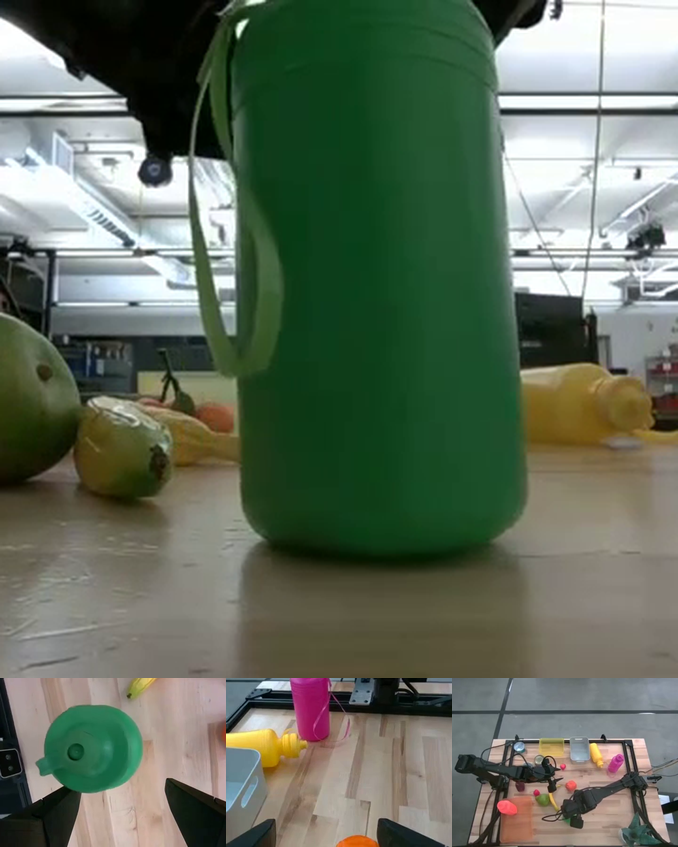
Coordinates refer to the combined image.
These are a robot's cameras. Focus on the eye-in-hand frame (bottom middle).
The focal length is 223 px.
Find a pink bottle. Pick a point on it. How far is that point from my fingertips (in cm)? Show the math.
Where the fingertips would meet: pixel (328, 827), depth ≈ 11.0 cm
Pink bottle: pixel (311, 700), depth ≈ 41.9 cm
Forward = object depth − fingertip depth = 41.9 − 11.0 = 30.9 cm
Right of the fingertips ≈ -0.3 cm
Down from the fingertips ≈ -18.5 cm
Straight-line distance = √(forward² + right² + down²) = √(30.9² + (-0.3)² + (-18.5)²) = 36.0 cm
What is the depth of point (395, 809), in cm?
34.8
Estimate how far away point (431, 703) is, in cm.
49.9
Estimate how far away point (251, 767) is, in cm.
37.9
